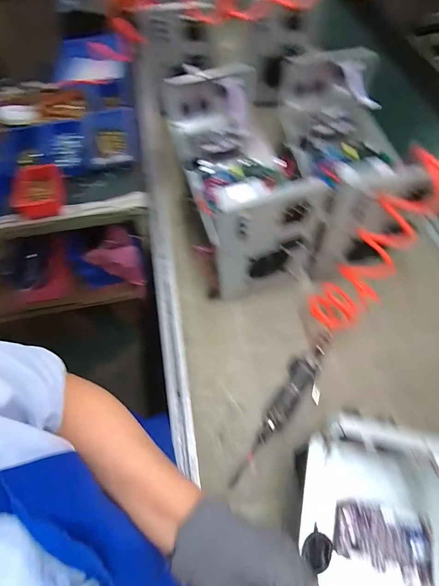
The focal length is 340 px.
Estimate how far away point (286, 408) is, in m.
0.583
